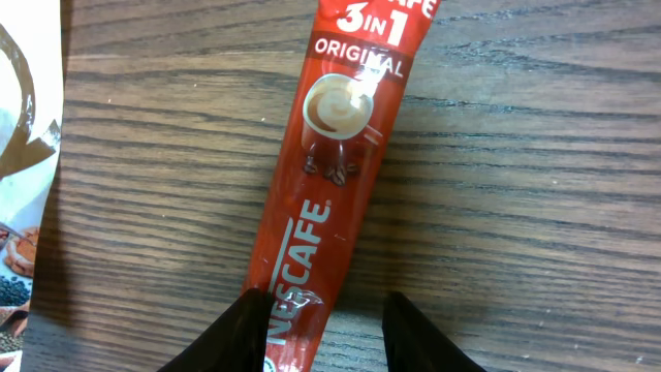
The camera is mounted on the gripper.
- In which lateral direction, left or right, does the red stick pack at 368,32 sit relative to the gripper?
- Right, that's it.
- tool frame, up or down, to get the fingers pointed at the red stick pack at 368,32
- Go up.
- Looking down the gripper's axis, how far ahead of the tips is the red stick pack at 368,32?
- About 2.1 cm along the axis.
